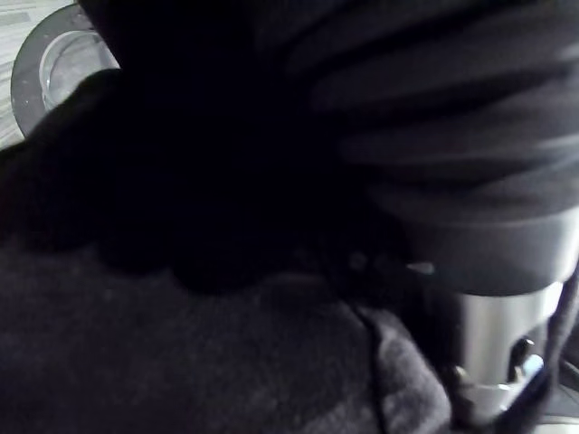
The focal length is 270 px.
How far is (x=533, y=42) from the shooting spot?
73mm

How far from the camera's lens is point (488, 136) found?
8.7 cm

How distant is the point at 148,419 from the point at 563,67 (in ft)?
0.501

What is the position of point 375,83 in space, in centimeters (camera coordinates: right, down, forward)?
(2.0, -3.6, 7.0)

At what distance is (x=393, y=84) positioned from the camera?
0.285 feet

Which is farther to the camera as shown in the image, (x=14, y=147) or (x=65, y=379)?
(x=14, y=147)

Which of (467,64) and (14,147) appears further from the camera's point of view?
(14,147)

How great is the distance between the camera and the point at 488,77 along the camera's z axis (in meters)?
0.079

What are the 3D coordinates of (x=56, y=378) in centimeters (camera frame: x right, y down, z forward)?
(-7.0, 4.5, 8.0)

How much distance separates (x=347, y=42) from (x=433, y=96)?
0.124 feet

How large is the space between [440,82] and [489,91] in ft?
0.047

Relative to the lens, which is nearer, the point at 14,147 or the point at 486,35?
the point at 486,35

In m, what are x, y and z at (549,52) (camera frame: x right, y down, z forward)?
(0.070, -0.047, 0.074)

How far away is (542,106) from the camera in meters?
0.081

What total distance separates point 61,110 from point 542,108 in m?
0.171

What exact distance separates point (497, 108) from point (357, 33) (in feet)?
0.171

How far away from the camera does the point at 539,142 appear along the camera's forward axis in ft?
0.279

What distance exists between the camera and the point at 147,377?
84mm

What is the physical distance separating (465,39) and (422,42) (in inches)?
0.45

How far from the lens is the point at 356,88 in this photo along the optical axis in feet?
0.231

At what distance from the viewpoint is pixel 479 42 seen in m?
0.076
